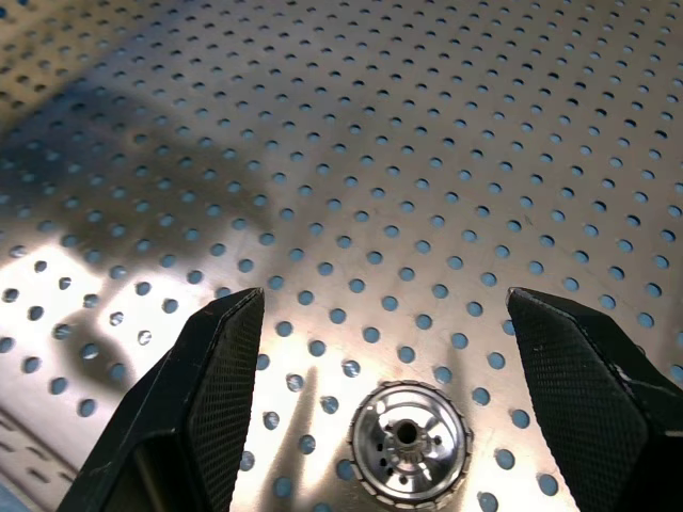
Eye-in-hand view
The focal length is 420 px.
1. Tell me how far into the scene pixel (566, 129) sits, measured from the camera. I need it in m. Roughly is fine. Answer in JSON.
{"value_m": 0.22}
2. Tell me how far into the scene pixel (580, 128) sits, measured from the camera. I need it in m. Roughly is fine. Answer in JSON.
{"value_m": 0.22}
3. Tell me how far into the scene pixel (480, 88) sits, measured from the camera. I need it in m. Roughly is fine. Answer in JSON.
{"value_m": 0.24}
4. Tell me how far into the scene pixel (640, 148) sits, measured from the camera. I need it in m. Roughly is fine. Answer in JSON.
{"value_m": 0.21}
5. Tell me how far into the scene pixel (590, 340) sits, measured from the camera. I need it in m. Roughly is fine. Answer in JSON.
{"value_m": 0.07}
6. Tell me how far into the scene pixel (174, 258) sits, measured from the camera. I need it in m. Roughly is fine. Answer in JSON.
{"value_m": 0.19}
